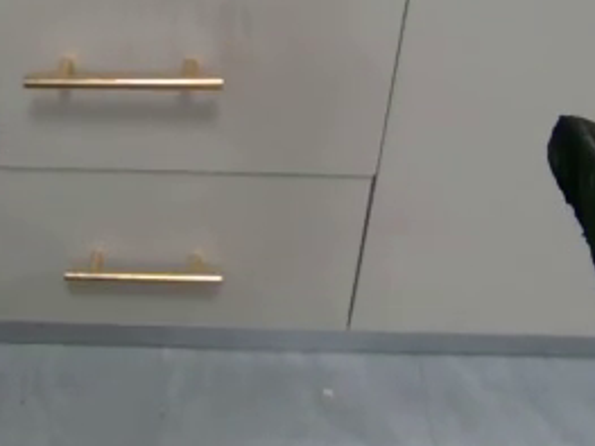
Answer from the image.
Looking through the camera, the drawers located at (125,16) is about 20.0 in away.
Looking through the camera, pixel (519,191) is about 25.8 in away.
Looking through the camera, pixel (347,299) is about 29.1 in away.
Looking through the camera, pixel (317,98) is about 22.4 in away.
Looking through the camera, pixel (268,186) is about 24.7 in away.
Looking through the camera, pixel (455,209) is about 26.1 in away.
